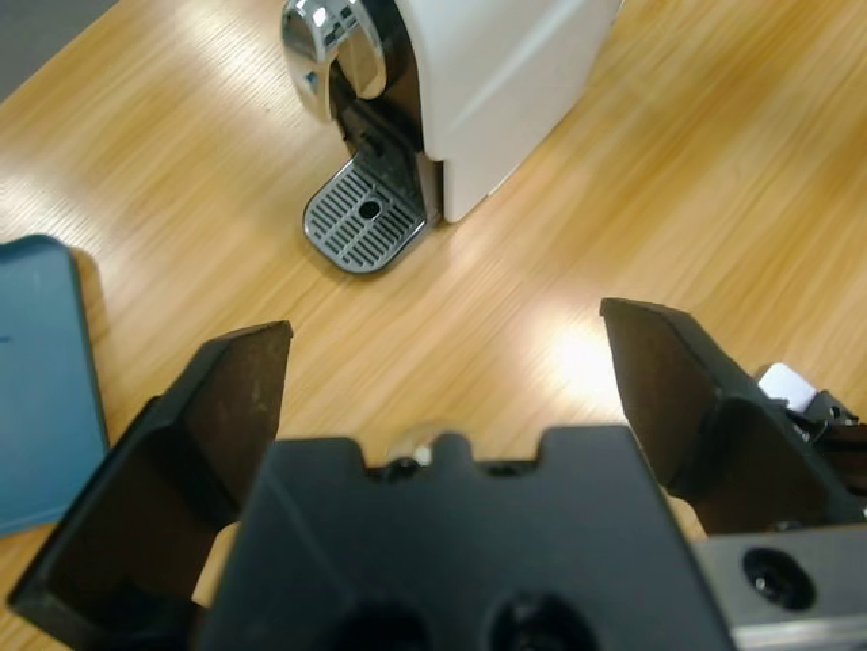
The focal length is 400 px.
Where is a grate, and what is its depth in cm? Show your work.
Pixel: (359, 223)
Edge pixels: (318, 192), (399, 253)
Size in the image = √((399 - 318)² + (253 - 192)²) = 101 px
Actual size ≈ 8.4 cm
Depth = focal length · actual size / size in the image = 400 · 8.4 / 101 = 33.3 cm
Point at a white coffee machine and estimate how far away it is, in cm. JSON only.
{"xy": [443, 91], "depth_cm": 19.7}
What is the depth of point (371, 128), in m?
0.24
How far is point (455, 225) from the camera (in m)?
0.35
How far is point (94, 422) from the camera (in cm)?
32.0
